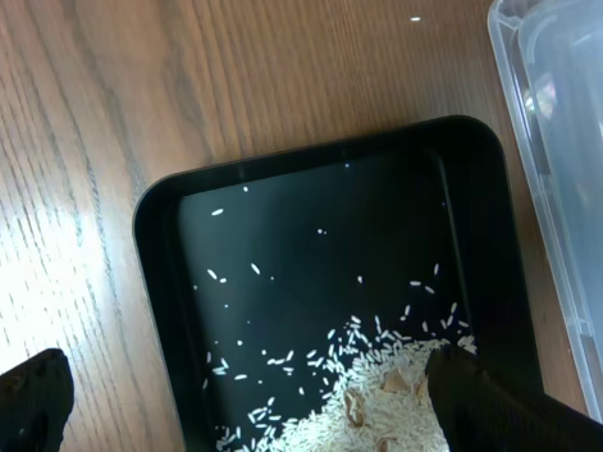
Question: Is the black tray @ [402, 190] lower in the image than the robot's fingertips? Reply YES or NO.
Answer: NO.

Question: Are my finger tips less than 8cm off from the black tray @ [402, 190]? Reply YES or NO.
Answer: NO.

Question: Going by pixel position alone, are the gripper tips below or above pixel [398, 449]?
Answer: Above.

